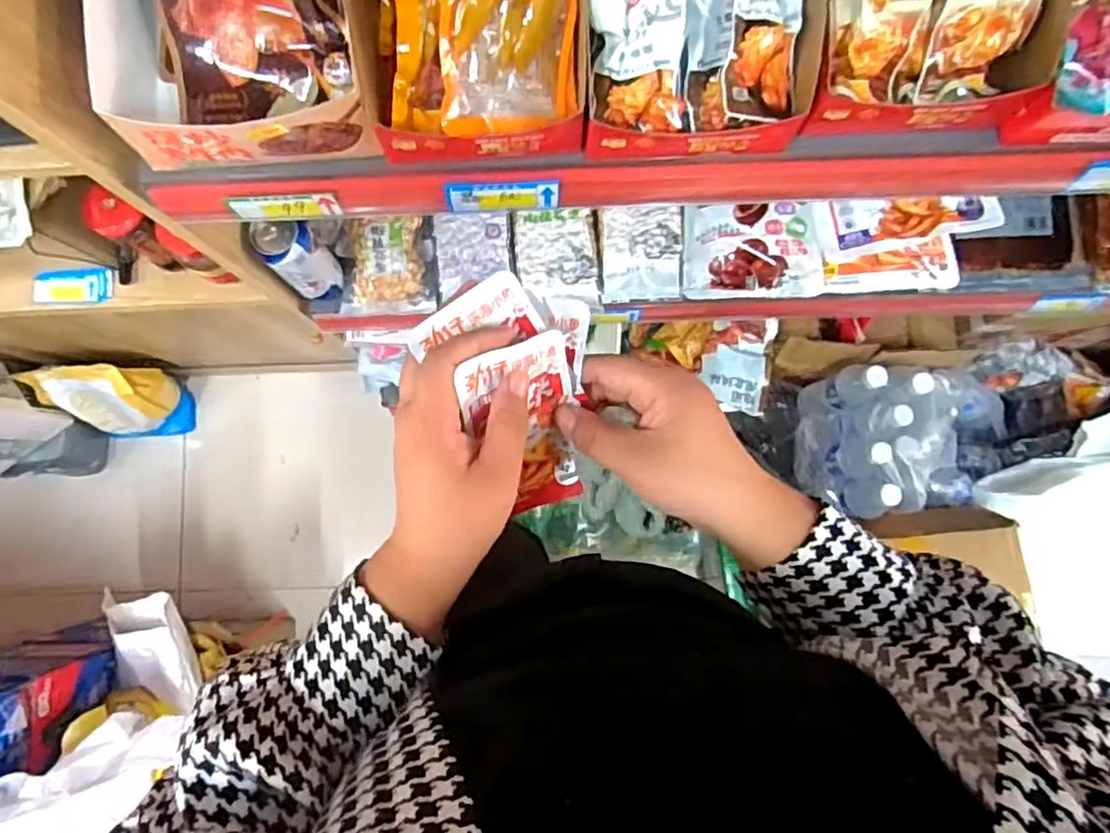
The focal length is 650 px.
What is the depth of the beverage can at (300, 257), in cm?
80.7
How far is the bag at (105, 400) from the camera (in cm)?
130.8
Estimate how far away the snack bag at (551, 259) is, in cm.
84.5
